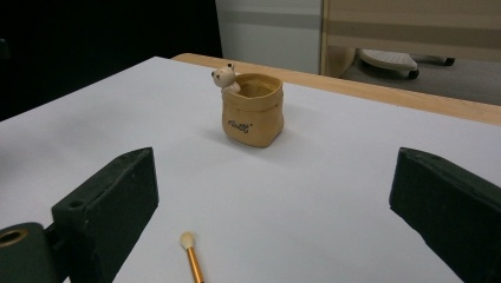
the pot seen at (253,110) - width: 7.5cm
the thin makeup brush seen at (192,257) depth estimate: 22.4cm
